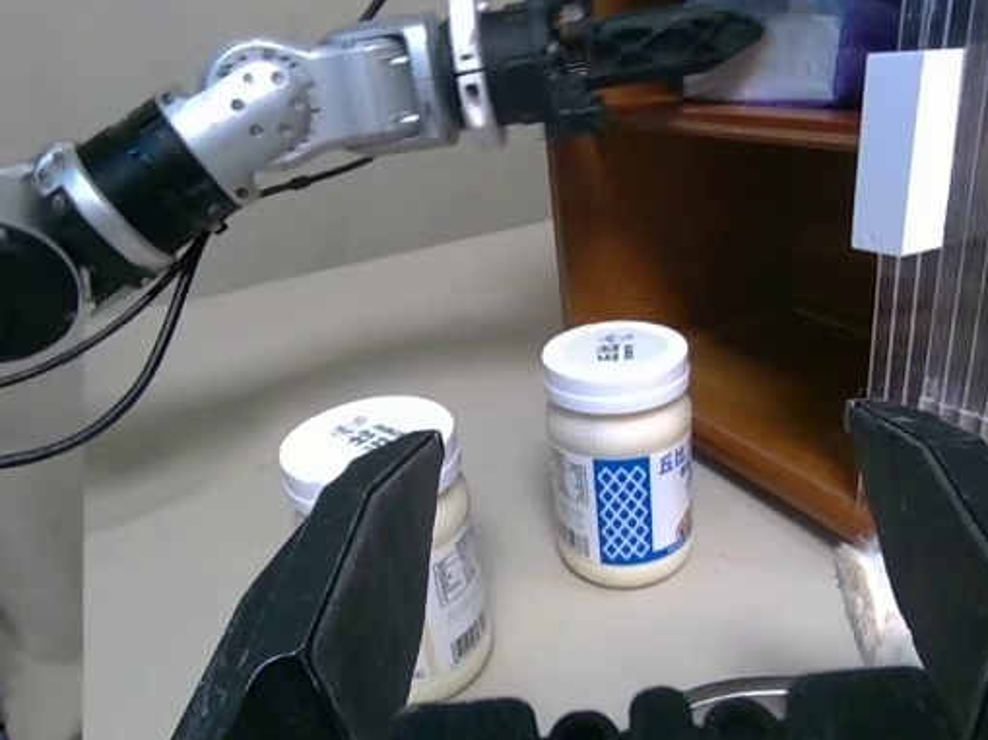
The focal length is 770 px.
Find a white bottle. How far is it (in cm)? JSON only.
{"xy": [618, 375], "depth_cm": 26.3}
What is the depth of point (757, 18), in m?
0.310
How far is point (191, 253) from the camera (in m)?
0.343
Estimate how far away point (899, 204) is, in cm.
22.3
